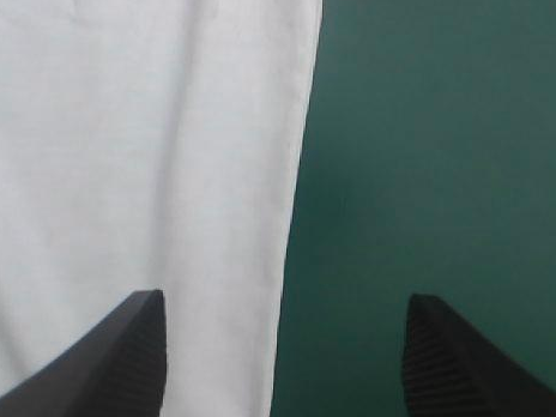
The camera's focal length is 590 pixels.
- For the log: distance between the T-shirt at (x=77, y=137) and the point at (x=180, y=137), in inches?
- 1.7 in
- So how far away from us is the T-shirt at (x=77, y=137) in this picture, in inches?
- 9.9 in
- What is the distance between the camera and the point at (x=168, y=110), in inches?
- 9.8 in
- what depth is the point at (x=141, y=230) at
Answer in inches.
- 9.8 in
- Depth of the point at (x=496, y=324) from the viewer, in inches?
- 10.5 in
